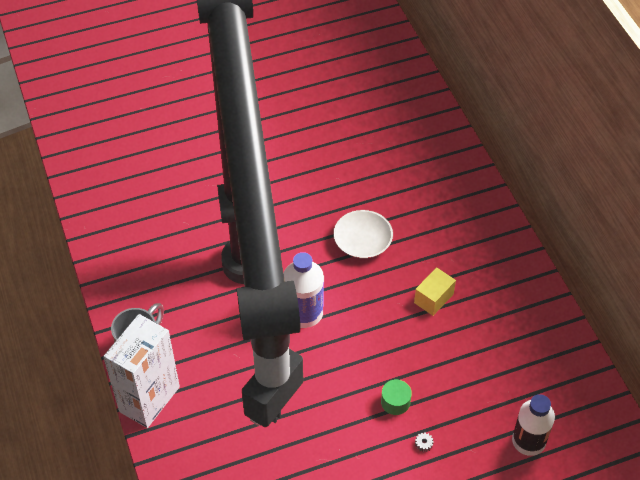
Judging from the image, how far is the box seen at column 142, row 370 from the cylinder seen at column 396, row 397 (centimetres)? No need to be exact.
40
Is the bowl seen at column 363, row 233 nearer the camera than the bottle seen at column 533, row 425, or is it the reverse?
bottle
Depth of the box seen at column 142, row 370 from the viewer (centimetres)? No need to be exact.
171
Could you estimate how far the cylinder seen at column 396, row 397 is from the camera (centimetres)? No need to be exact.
182
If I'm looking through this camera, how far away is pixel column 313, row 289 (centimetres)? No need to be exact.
186
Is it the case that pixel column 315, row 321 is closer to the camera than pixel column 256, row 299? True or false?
False.
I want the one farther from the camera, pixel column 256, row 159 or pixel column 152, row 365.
pixel column 152, row 365
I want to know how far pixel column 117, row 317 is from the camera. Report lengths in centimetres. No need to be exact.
185
